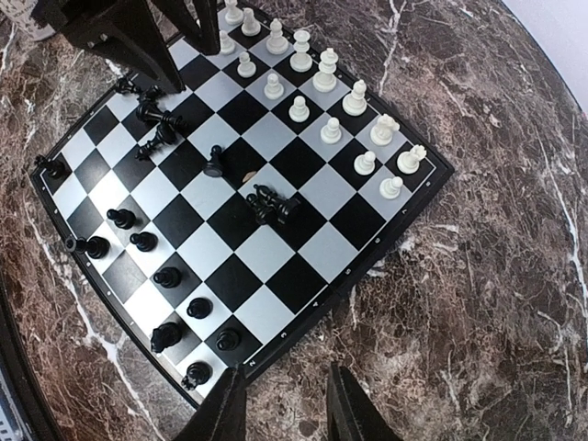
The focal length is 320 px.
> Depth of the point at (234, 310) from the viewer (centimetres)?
21.8 centimetres
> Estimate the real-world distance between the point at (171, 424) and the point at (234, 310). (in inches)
4.9 inches
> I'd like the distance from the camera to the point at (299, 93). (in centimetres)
24.6 centimetres
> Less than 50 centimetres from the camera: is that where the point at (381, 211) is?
Yes
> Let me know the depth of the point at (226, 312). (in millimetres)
218 millimetres
